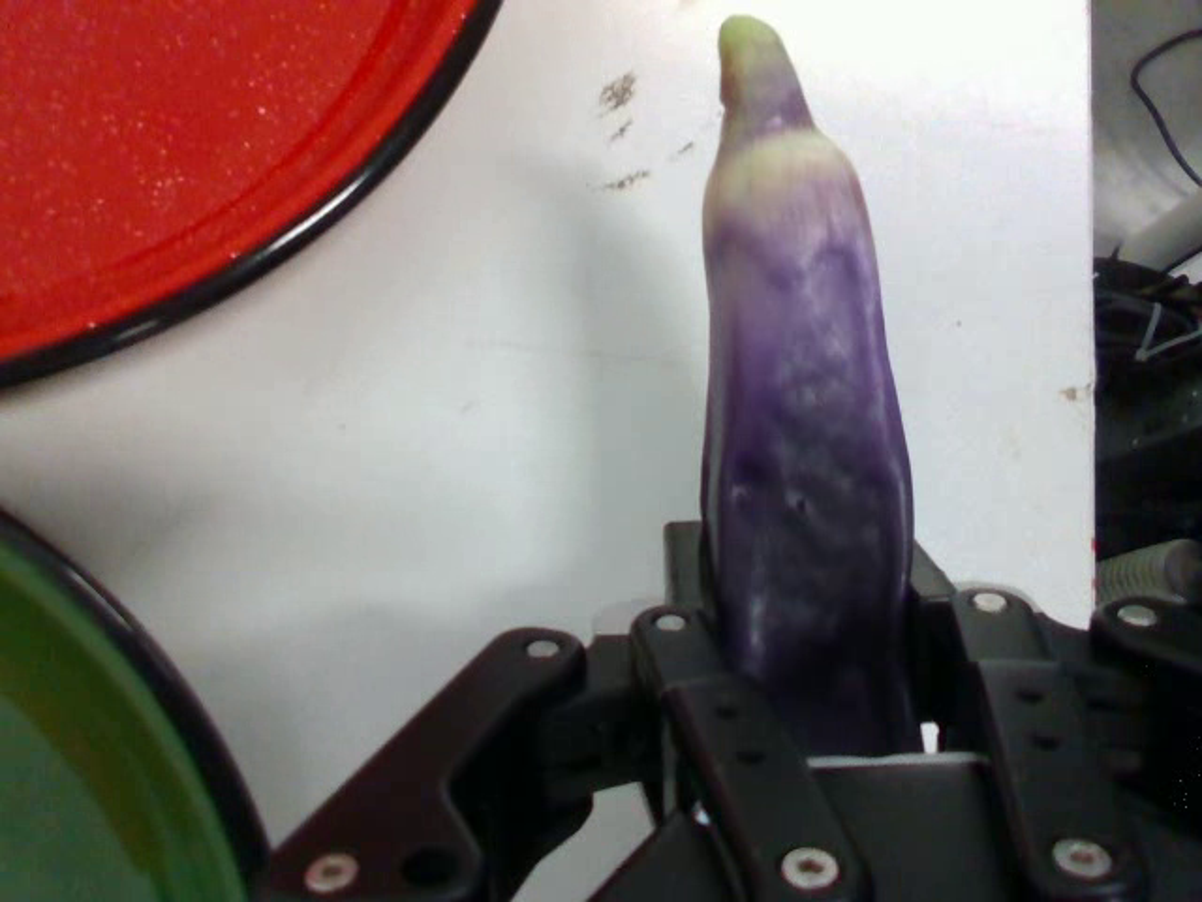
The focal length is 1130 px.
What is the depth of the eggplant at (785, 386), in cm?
16.0
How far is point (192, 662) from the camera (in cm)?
20.6
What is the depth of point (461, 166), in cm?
23.0
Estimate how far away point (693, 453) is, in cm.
22.5
